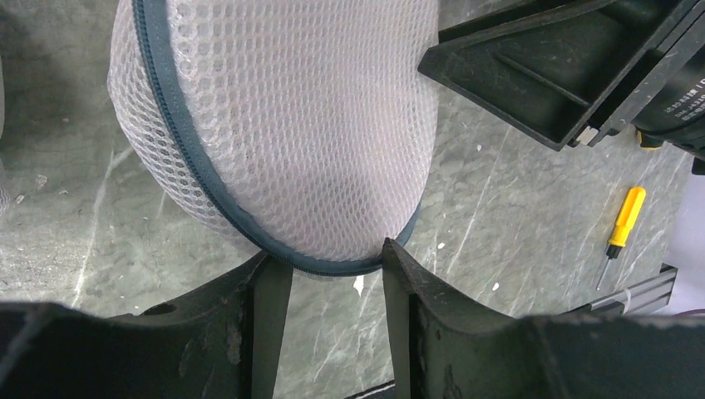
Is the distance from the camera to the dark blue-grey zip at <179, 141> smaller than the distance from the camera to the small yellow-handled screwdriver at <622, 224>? yes
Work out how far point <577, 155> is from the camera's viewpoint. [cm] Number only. 39.8
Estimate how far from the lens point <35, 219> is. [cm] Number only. 18.1
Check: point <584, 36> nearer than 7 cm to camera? no
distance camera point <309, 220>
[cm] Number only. 11.8
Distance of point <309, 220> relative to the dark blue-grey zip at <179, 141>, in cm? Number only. 4.8
